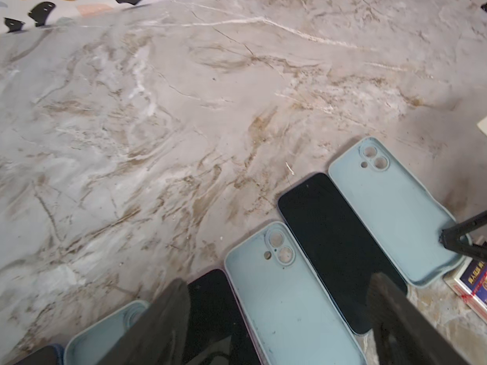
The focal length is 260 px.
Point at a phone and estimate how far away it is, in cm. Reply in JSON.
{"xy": [344, 252], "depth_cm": 27.8}
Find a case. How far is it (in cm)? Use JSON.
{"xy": [404, 218], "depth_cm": 30.6}
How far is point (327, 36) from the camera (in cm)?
46.3
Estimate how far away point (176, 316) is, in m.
0.081
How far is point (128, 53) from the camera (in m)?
0.429
